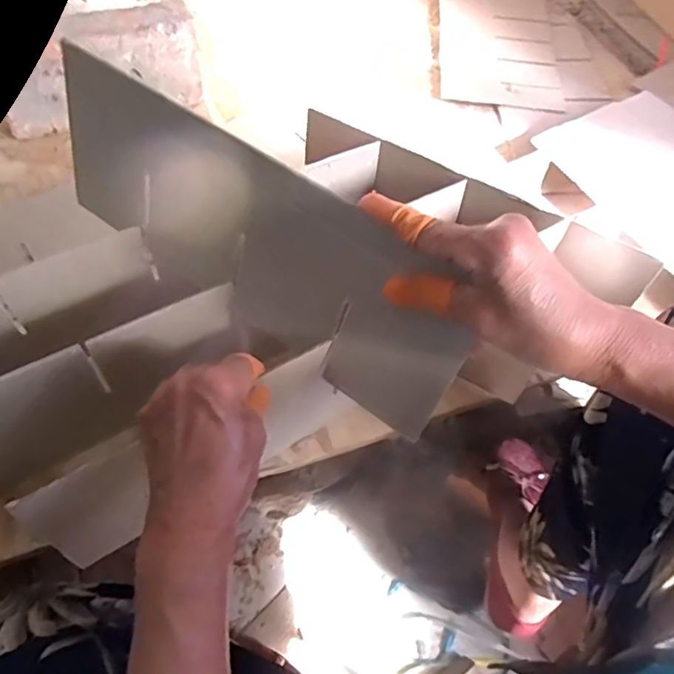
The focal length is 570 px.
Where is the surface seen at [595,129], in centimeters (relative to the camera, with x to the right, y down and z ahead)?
(31.5, -25.3, 70.0)

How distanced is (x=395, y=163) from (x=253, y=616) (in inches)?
22.64

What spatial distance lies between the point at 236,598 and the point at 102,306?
450mm

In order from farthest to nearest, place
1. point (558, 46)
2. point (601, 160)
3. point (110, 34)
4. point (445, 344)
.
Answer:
point (558, 46) → point (601, 160) → point (110, 34) → point (445, 344)

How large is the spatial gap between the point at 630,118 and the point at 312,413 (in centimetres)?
54.3

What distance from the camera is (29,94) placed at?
0.640m

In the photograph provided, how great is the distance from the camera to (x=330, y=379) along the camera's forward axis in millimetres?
422

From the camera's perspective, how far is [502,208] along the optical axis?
50.4cm

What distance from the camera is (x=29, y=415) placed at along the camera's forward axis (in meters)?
0.409

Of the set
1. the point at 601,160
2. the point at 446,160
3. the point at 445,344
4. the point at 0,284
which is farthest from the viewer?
the point at 446,160

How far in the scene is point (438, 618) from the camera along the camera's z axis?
0.748 m

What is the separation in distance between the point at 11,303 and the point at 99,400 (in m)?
0.099

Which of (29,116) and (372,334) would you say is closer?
(372,334)

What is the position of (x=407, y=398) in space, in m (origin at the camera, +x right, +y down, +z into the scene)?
(0.048, 0.042, 0.388)

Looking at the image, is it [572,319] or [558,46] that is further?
[558,46]

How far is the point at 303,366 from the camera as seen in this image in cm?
40.5

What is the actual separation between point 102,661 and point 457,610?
0.532 m

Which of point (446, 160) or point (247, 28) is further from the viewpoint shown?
point (247, 28)

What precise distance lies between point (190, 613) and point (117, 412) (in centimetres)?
23.2

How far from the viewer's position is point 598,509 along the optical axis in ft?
1.556

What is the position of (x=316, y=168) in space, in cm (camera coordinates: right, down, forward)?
(-1.8, -15.1, 51.4)

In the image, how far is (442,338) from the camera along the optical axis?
1.139ft

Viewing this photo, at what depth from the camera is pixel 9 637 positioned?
338mm
